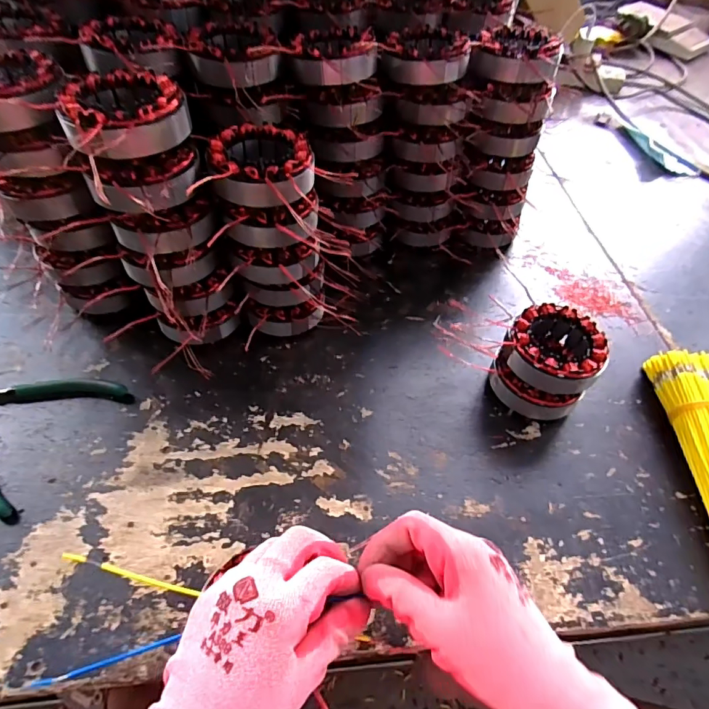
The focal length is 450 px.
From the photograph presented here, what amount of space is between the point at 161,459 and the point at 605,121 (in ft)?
3.13

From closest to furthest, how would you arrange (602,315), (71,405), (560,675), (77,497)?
(560,675)
(77,497)
(71,405)
(602,315)

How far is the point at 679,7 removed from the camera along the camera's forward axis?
1185 millimetres

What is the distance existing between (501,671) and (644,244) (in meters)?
0.61

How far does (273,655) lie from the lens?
8.55 inches

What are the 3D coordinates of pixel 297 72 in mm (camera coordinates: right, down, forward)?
(-55, -274, 436)

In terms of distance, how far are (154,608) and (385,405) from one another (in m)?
0.25

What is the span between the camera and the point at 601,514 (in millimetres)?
383

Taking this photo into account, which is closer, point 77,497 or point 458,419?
point 77,497

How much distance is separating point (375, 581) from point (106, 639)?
19.1 cm

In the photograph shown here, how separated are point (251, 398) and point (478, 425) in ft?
0.73

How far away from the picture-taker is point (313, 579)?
0.25 meters

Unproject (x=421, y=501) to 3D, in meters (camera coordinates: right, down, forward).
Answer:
(0.056, 0.125, 0.379)

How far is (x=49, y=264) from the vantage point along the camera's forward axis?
0.43 meters

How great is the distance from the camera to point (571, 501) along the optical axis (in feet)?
1.27

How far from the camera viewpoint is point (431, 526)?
10.69 inches

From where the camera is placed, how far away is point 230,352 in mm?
472

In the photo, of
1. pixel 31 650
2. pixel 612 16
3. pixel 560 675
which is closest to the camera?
pixel 560 675

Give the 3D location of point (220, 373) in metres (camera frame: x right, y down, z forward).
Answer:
(-0.136, 0.019, 0.452)

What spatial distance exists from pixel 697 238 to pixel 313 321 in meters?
0.57

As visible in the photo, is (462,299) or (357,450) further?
(462,299)

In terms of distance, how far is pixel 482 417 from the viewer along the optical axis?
1.446 ft

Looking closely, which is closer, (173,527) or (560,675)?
(560,675)
